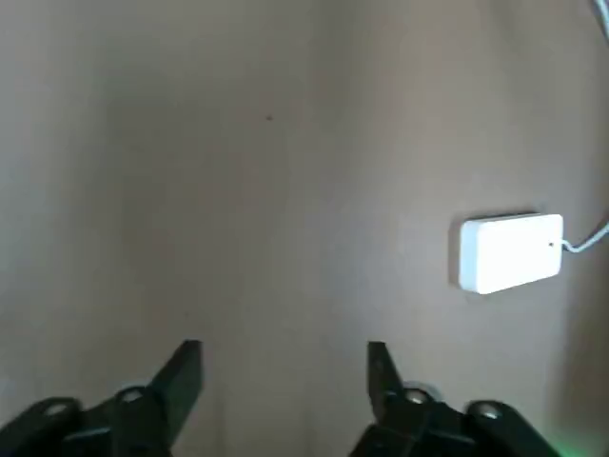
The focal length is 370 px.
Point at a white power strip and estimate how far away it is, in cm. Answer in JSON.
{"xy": [508, 251], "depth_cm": 45.6}
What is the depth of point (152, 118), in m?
0.261
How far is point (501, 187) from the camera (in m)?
0.482
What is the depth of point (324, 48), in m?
0.327
